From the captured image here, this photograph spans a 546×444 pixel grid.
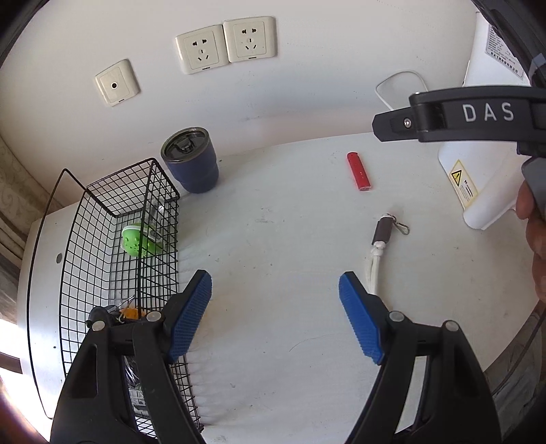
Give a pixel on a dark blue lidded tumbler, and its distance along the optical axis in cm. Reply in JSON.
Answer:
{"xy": [191, 164], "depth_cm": 25.2}

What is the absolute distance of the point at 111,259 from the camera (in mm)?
273

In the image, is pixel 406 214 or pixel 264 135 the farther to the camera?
pixel 264 135

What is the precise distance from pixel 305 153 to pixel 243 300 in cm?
25.4

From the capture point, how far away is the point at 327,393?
0.17 meters

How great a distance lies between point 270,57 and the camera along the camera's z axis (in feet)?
0.98

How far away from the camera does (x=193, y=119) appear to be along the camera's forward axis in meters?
0.38

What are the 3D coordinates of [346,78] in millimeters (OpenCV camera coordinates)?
(154, -301, 349)

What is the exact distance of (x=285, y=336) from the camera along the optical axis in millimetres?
213

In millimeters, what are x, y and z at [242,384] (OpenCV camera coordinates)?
(-36, 187, 186)

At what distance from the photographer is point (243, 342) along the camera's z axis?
21.2 cm

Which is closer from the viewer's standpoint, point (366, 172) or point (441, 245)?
point (441, 245)

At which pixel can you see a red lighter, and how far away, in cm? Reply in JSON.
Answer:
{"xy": [358, 171], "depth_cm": 30.4}

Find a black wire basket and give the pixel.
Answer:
(102,260)

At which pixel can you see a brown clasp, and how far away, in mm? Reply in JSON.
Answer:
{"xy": [381, 239], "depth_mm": 240}

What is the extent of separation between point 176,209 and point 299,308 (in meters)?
0.23

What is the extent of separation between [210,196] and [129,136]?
28.4 centimetres

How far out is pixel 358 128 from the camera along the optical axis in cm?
46.8

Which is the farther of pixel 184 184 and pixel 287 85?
pixel 287 85

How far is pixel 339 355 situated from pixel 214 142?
18.51 inches

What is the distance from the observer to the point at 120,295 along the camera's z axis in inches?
9.55
